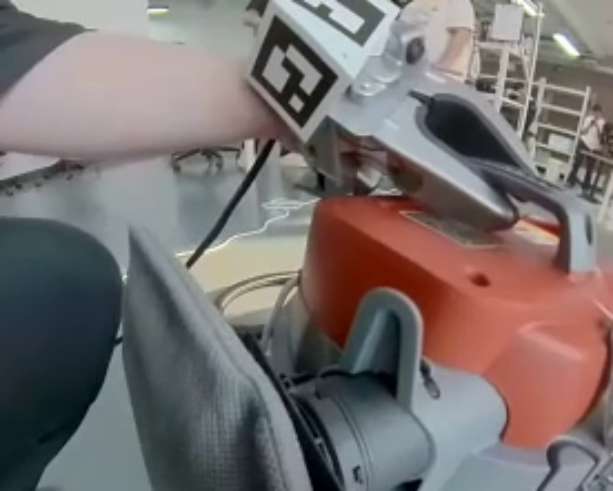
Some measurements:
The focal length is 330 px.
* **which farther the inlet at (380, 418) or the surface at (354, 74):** The surface at (354, 74)
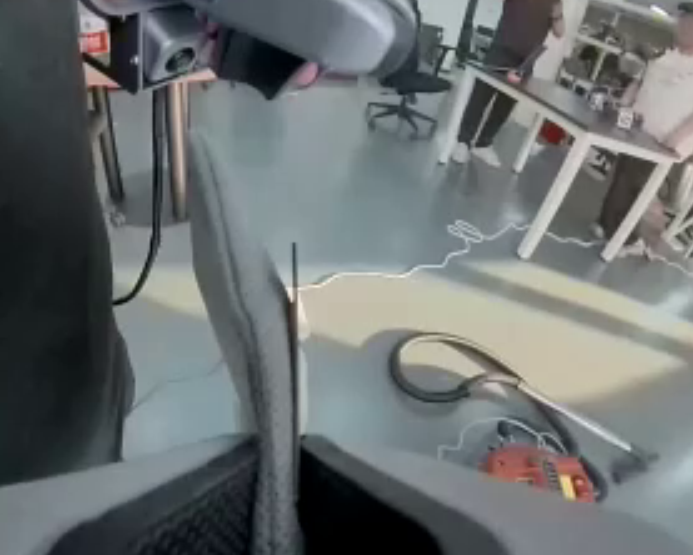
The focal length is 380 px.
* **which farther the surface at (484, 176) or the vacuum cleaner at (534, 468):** The surface at (484, 176)
